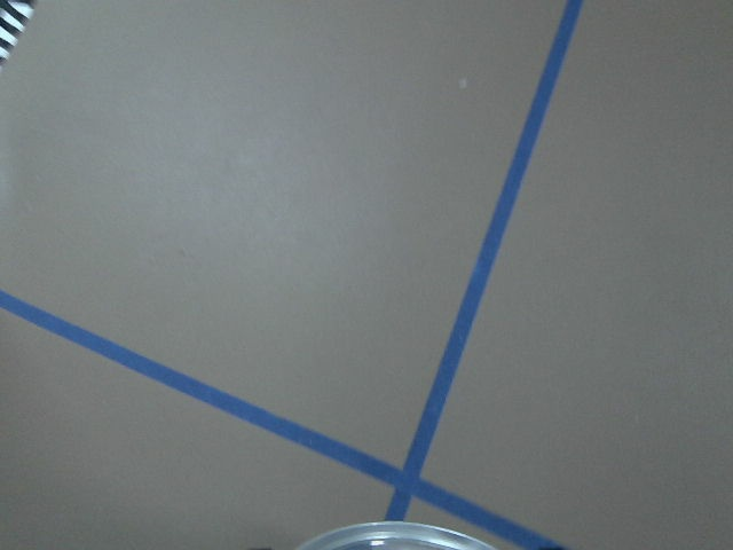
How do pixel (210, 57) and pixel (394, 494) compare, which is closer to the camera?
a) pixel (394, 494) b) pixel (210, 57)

a

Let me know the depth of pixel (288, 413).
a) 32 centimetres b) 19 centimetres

a

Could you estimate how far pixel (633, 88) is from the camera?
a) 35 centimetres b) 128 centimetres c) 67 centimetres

a

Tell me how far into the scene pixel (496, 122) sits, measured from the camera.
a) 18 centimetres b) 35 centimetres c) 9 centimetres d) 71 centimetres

b

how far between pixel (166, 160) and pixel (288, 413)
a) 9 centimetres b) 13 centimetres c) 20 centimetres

c

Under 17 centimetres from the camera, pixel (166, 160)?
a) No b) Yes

a

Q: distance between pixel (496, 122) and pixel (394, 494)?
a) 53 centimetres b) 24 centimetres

b

